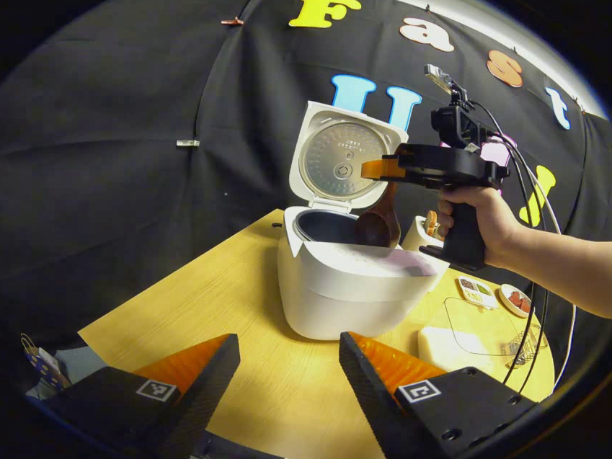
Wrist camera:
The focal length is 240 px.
(1) How far would I have to move to get from the white rice cooker located at column 350, row 293 to the pale block located at column 444, row 347 in a straight line?
Solution: It's about 292 millimeters.
(2) From this vantage point, how far off is the white rice cooker located at column 350, row 293?
Solution: It's 278 millimeters away.
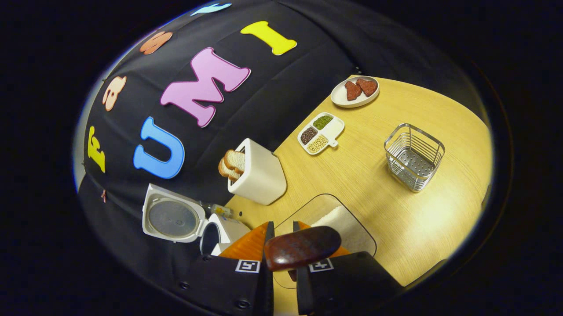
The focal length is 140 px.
(3) How far would I have to move to get from the spot at pixel column 276, row 100 to the wooden table located at column 387, row 210 in a straight line?
Solution: It's about 651 millimeters.
(4) From this vantage point, how far off is the rice cooker located at column 184, row 219?
Solution: It's 387 millimeters away.
